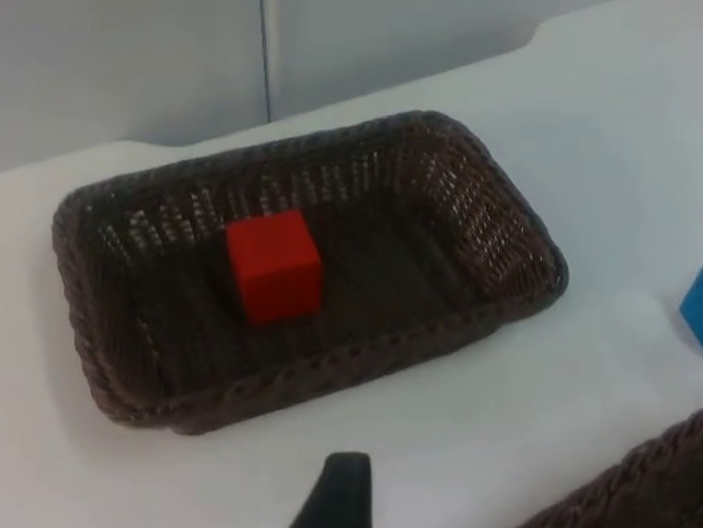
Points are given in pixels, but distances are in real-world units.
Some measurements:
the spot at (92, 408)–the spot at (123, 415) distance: 93 mm
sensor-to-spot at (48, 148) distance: 643 mm
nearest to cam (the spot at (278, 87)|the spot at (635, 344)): the spot at (635, 344)
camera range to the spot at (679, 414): 518 mm
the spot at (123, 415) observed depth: 424 mm
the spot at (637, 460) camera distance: 425 mm
